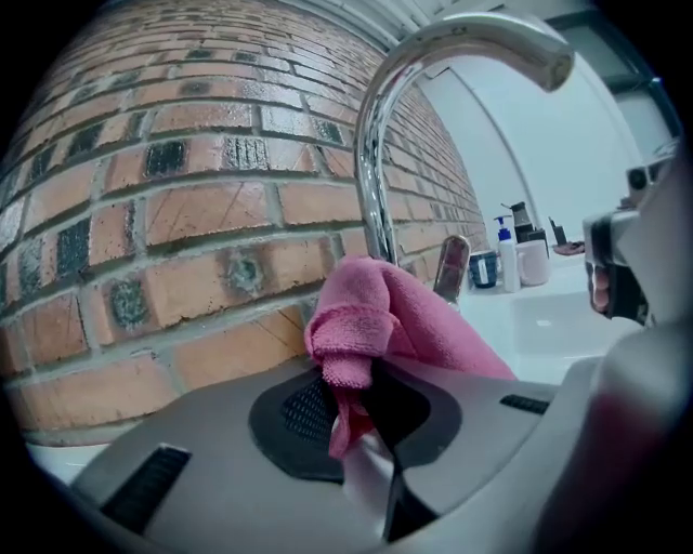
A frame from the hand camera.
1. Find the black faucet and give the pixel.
This image doesn't seem to have a black faucet in it.
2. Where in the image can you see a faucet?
(374, 173)
